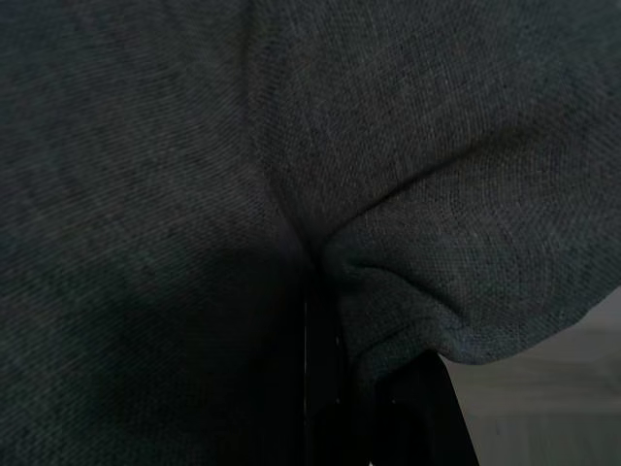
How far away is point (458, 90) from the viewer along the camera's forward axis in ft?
0.219

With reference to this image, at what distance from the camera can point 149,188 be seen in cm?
6.4

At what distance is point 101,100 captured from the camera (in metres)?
0.062

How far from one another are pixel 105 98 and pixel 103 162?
0.033 feet

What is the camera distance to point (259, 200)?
0.249ft

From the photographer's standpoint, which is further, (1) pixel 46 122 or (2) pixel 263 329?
(2) pixel 263 329

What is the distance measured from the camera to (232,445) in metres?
0.073

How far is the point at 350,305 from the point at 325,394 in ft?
0.058

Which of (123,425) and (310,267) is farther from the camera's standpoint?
(310,267)

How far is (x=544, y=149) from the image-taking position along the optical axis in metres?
0.067

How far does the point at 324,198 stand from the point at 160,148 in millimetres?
32

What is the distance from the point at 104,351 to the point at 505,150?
74mm

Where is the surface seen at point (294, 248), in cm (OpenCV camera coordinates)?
(-0.3, 0.3, 8.4)

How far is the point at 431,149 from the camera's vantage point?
72 mm

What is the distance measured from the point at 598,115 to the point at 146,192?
74mm

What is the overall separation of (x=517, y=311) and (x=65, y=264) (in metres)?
0.077

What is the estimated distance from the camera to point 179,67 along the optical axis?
2.62 inches

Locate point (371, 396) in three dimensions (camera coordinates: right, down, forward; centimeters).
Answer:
(1.0, 2.7, 6.6)

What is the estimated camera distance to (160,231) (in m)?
0.064

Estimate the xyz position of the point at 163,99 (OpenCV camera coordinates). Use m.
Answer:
(-0.024, -0.022, 0.065)

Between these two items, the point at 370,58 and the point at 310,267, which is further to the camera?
the point at 310,267
